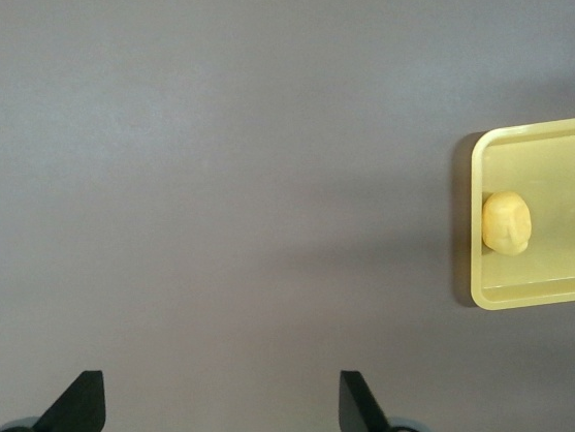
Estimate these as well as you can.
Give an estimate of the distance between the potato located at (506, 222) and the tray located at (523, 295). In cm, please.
About 13.5 cm apart.

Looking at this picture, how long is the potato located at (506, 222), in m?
0.087 m or so.

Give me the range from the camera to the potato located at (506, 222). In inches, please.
It's about 21.2 in away.

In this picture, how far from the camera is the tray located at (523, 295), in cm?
That's 59.4 cm.

